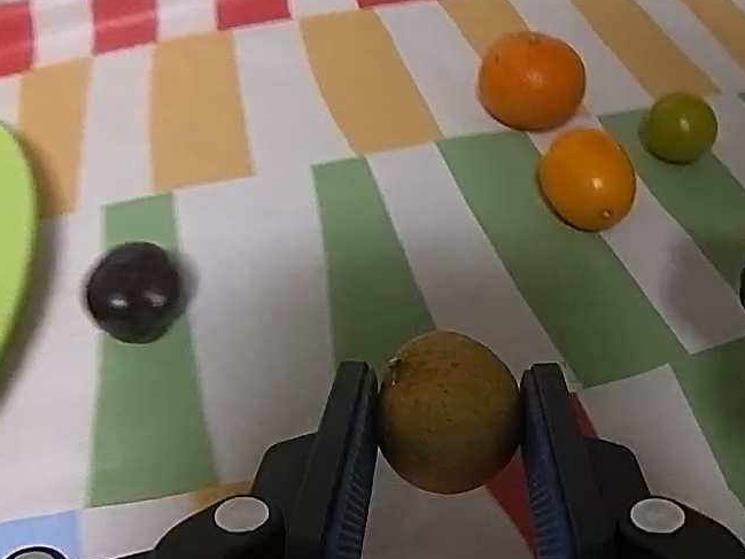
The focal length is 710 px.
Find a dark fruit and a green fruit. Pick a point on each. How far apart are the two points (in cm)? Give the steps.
Dark fruit: at (133, 287), depth: about 18.5 cm
Green fruit: at (682, 126), depth: about 25.9 cm
Offset in the image plane: about 18.6 cm
Depth offset = 25.9 - 18.5 = 7.4 cm
Distance = sqrt(offset in the image plane^2 + depth offset^2) = sqrt(18.6^2 + 7.4^2) = 20.0 cm
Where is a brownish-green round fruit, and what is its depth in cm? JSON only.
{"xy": [445, 390], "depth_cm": 11.1}
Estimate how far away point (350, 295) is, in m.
0.215
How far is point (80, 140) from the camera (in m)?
0.260
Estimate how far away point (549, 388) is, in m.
0.111
